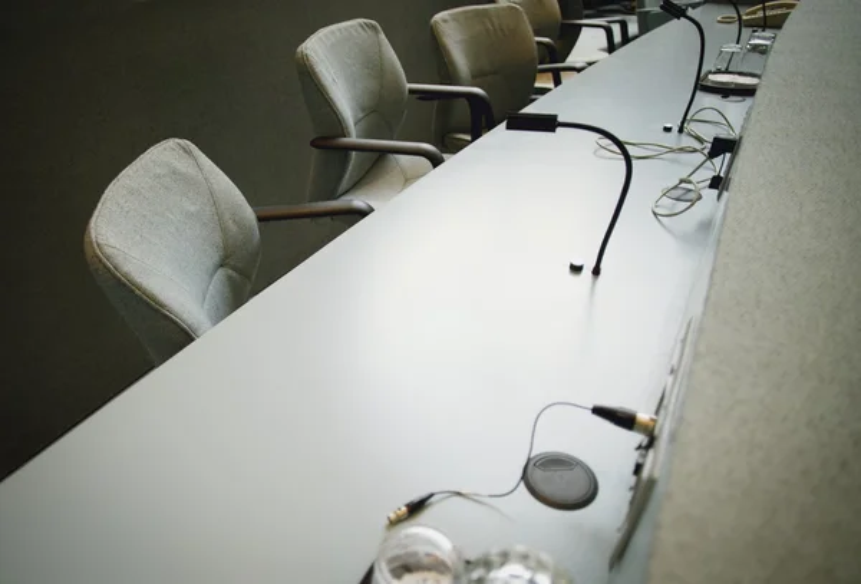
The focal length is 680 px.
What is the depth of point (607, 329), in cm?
120.6
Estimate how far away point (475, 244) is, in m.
1.431
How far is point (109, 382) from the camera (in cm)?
225.0
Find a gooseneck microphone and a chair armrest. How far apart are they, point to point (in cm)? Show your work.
Gooseneck microphone: at (551, 126), depth ≈ 127.1 cm
Chair armrest: at (379, 147), depth ≈ 200.0 cm
Gap across the image ≈ 39.7 cm
Depth gap = 200.0 − 127.1 = 72.9 cm
Distance = √(gap across the image² + depth gap²) = √(39.7² + 72.9²) = 83.0 cm
